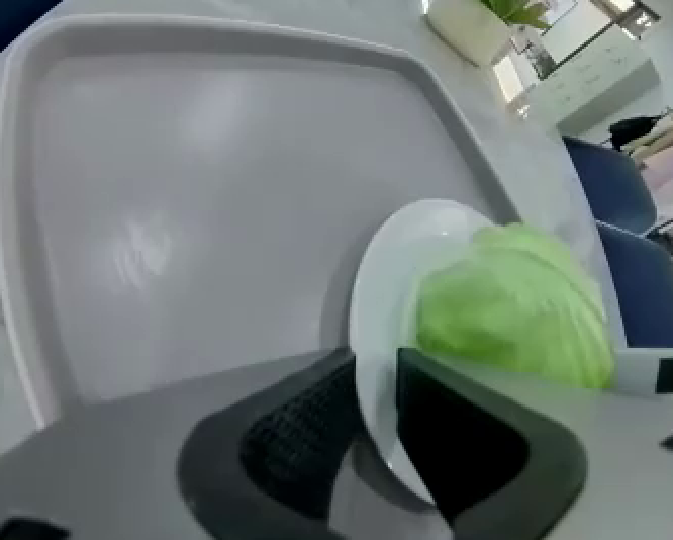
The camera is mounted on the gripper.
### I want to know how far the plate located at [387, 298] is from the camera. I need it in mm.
Around 126mm.

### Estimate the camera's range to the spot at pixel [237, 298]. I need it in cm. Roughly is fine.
Around 11cm.

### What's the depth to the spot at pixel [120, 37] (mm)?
Around 100mm.

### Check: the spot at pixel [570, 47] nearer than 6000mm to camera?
Yes.

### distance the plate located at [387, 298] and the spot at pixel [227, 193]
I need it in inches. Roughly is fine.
Around 3in.

